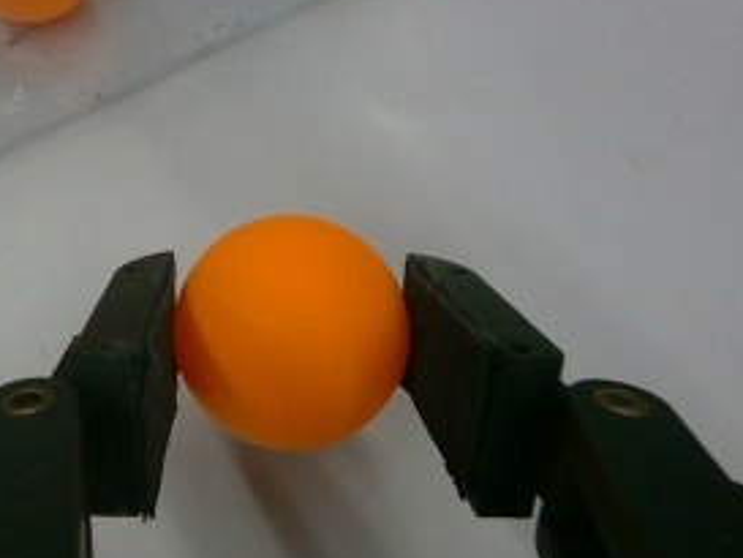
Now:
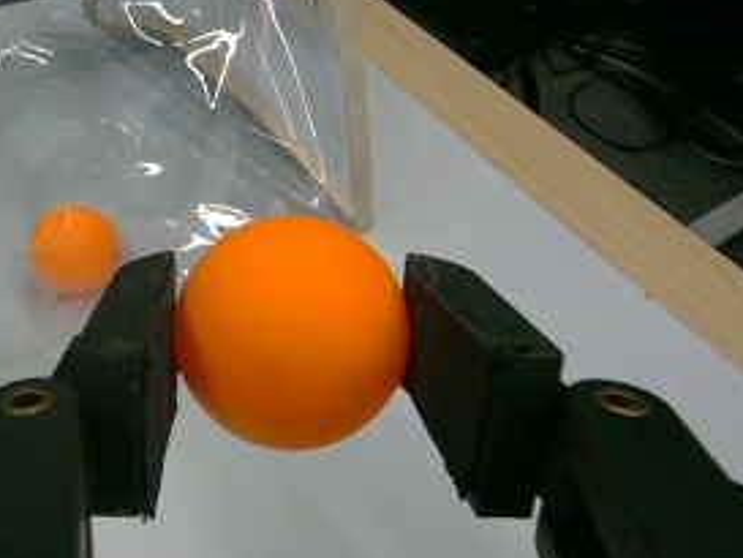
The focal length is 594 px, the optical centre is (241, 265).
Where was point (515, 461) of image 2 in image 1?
on the gripper
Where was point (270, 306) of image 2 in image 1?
moved
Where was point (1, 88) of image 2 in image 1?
out of view
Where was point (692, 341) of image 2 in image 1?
out of view
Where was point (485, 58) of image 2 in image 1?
out of view
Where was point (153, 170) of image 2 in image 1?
out of view
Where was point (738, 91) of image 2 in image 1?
out of view
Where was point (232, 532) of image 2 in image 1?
hidden
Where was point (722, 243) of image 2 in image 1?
out of view
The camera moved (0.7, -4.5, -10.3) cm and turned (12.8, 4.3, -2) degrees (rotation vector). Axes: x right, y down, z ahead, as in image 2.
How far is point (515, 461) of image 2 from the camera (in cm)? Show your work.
Same point in image 1: it moves with the camera, so can't triangulate
Estimated depth ≈ 6.9 cm
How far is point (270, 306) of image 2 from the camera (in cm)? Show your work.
Same point in image 1: it moved, so can't triangulate
Estimated depth ≈ 7.5 cm
